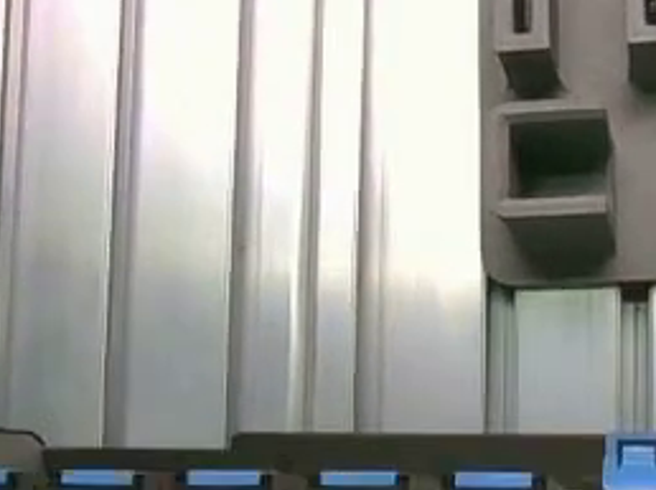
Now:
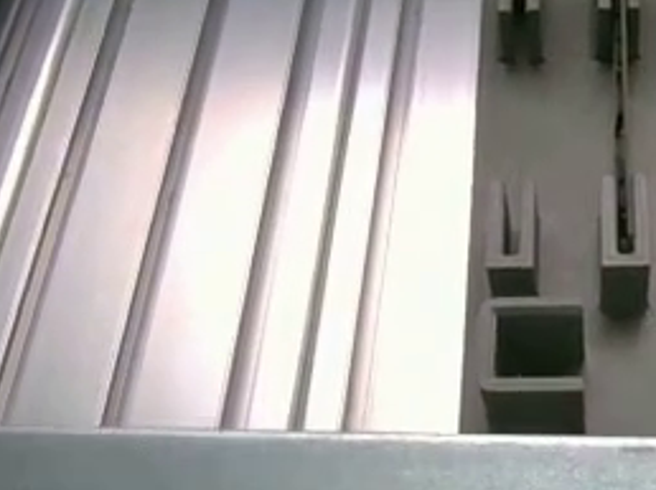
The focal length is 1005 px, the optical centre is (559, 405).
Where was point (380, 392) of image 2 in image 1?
[394, 190]
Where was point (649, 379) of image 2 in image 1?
out of view
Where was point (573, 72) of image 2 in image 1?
out of view
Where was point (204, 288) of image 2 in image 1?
[192, 73]
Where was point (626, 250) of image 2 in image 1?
out of view
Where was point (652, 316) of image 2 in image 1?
out of view
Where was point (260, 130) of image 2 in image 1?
out of view
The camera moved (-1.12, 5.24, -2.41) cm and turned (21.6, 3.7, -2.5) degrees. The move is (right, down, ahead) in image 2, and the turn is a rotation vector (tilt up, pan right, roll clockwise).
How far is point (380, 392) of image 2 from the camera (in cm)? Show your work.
Match in image 1: (394, 190)
Lens distortion: small
Without the rotation = (394, 190) rotated by (-21.6, -3.7, 2.5) degrees = (329, 565)
Disparity in y = 565 − 392 = 173 px
Pixels from centre = 565 − 405 = 160 px
Depth = (focal length × move down − pixels from centre × move ahead) ÷ disparity = (1005 × 5.24 − 160 × (-2.41)) ÷ 173 = (5266.2 − (-385.6)) ÷ 173 = 5651.8 ÷ 173 = 32.7 cm
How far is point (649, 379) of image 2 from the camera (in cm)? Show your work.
Match in image 1: out of view, so can't triangulate
Estimated depth ≈ 32.5 cm
